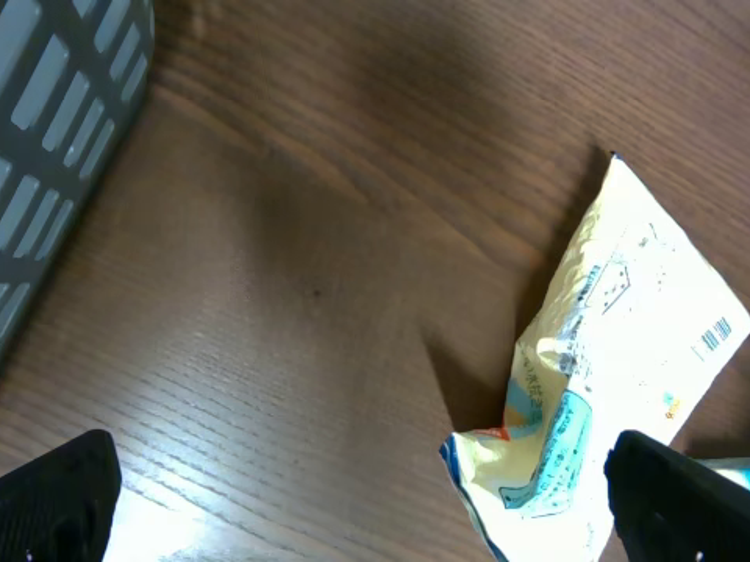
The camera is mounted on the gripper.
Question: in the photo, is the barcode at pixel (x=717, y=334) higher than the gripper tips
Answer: yes

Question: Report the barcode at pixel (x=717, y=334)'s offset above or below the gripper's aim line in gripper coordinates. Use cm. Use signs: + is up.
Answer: -7

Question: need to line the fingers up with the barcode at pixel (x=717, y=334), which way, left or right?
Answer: right

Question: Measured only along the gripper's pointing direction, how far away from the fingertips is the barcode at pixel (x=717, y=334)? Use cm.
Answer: 16

